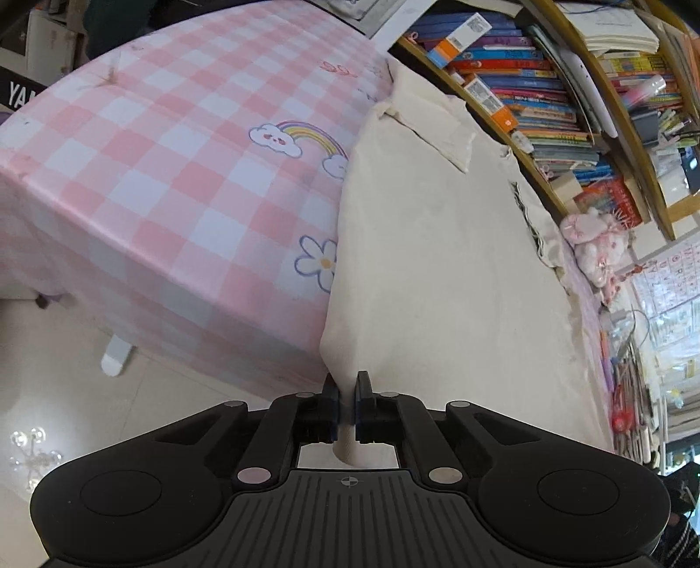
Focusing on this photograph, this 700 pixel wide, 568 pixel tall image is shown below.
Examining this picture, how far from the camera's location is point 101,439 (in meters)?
0.56

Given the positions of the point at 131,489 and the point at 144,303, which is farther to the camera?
the point at 144,303

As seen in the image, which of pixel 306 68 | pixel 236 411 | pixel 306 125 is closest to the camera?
pixel 236 411

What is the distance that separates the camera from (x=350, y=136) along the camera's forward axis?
0.885ft

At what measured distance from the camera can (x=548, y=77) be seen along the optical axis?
0.49 metres

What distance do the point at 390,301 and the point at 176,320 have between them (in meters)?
0.13

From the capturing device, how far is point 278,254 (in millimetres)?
176

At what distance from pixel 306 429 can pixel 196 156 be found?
0.17m

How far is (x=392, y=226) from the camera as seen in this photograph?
0.24 meters

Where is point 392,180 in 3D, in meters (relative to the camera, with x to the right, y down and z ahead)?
(0.037, -0.106, 0.274)

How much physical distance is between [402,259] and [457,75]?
535 millimetres

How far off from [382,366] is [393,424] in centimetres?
8.0

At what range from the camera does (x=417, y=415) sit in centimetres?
8.7

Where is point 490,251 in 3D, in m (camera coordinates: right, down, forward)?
(0.159, -0.055, 0.345)

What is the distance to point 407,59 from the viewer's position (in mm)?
510

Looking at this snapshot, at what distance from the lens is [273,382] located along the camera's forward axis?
0.611 ft

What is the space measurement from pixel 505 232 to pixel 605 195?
58.3 centimetres

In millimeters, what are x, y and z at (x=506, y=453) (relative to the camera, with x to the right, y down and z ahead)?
(36, 35, 63)

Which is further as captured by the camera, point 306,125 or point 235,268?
point 306,125

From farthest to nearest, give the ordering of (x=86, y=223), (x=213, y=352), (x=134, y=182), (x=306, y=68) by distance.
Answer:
1. (x=306, y=68)
2. (x=213, y=352)
3. (x=134, y=182)
4. (x=86, y=223)

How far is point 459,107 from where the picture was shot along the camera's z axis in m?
0.52

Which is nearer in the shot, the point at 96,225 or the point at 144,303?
the point at 96,225

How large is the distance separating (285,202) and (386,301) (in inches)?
3.43
